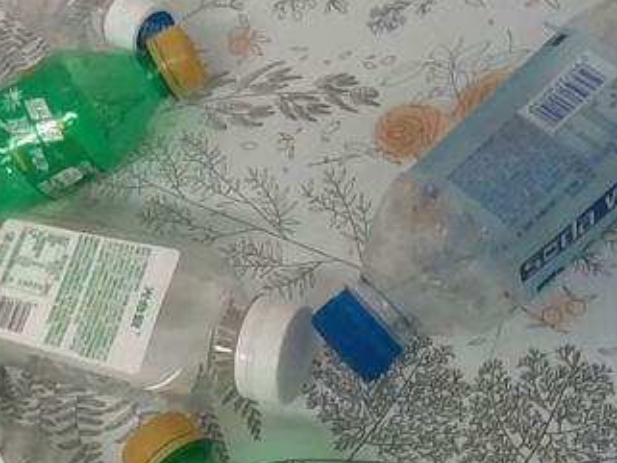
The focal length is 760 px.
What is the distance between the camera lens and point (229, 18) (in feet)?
1.304

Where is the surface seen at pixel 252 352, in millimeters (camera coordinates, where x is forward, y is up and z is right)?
(272, -44, -21)

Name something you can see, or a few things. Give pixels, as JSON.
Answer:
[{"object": "clear blue-labelled bottle", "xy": [546, 156]}]

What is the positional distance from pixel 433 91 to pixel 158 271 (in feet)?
0.485

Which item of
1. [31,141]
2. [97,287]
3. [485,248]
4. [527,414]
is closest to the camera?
[485,248]

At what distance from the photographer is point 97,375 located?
288mm

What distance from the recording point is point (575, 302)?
293 mm

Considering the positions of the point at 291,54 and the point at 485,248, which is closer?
the point at 485,248

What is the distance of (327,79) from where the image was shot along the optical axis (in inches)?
14.34

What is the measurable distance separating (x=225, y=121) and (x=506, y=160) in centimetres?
15.2

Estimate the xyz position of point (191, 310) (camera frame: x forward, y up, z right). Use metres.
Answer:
(0.286, -0.030, -0.045)

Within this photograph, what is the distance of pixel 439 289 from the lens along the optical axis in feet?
0.859

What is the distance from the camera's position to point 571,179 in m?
0.258

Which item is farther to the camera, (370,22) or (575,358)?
(370,22)

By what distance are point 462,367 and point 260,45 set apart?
190mm

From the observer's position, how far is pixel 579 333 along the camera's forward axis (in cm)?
28.8

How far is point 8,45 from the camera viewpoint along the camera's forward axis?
1.432ft

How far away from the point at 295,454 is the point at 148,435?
60 millimetres
